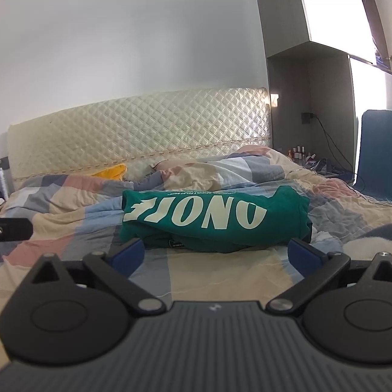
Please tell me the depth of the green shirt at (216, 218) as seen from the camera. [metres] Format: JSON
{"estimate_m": 0.443}
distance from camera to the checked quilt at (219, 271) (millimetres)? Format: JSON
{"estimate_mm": 434}
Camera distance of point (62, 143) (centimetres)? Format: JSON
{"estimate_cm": 113.5}
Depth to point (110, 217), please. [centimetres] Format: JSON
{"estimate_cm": 77.6}
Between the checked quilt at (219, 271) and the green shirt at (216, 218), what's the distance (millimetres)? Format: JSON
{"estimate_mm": 109}
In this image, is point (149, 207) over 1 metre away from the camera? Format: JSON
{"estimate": false}
